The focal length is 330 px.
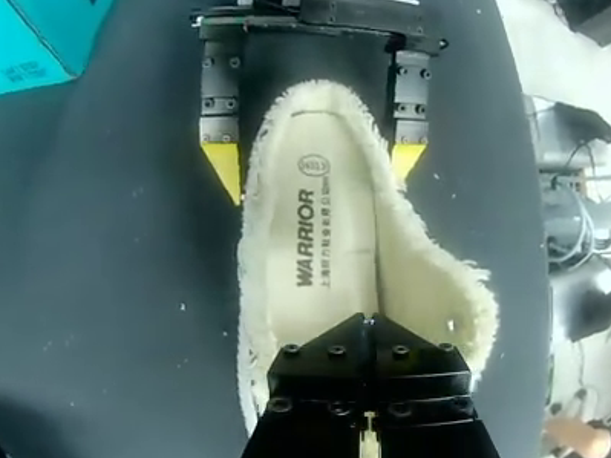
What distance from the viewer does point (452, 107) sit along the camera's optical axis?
0.224 m

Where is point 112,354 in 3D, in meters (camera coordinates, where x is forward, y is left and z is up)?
(0.174, 0.129, -0.083)

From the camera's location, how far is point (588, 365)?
108.4cm

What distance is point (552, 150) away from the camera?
672mm

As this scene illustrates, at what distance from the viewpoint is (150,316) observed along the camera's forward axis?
181 millimetres

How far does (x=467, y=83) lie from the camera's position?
0.228 metres

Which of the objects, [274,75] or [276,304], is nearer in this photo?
[276,304]

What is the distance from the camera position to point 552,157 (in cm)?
67.3

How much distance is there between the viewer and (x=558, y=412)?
1.043 metres

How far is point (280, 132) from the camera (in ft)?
0.504

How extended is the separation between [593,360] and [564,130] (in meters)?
1.325

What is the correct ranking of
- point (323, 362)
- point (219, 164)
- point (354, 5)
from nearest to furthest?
point (323, 362) → point (354, 5) → point (219, 164)

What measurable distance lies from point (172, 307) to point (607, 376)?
2.190 metres

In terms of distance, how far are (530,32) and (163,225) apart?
1.696 meters

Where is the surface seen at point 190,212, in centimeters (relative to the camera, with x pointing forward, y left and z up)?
(18.8, 7.0, 0.9)

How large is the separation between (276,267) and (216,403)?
10.7 centimetres

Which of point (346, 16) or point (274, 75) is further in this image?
point (274, 75)

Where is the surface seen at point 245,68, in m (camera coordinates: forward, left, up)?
(0.196, 0.044, 0.105)

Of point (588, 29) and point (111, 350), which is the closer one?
point (111, 350)

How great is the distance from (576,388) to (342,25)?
1.864m

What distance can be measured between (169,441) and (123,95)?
0.764 ft

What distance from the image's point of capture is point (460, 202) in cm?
22.2

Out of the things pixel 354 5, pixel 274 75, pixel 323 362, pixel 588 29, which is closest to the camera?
pixel 323 362
